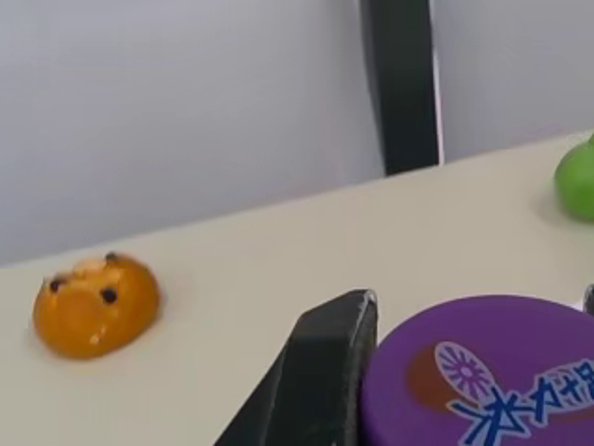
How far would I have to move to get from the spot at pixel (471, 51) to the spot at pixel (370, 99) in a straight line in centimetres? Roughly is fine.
12 centimetres
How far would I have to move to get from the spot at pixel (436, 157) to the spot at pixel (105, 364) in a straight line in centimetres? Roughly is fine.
45 centimetres
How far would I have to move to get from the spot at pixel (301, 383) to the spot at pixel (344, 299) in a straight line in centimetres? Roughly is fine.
2 centimetres
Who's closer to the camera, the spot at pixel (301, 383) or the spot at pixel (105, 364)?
The spot at pixel (301, 383)
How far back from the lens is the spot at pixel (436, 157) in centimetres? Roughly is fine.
83 centimetres
